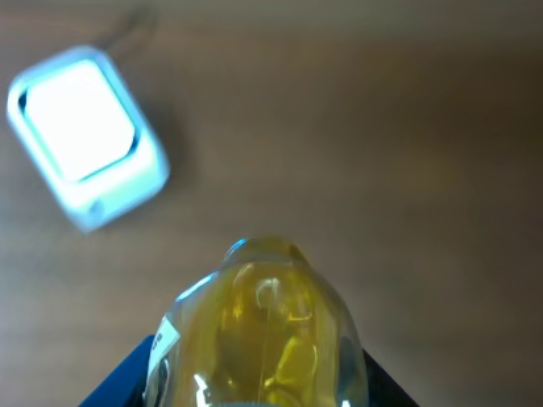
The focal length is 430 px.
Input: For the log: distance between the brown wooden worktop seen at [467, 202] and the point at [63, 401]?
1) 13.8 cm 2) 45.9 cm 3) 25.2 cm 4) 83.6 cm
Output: 2
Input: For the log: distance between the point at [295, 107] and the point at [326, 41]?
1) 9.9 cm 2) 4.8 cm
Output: 1
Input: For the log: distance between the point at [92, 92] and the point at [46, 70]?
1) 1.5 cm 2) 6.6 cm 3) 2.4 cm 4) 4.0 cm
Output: 4
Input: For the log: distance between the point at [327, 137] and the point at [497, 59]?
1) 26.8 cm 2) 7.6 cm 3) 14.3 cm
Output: 1
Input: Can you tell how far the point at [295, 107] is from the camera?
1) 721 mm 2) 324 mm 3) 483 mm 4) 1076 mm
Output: 3
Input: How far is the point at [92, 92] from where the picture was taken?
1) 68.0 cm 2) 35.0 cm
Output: 2
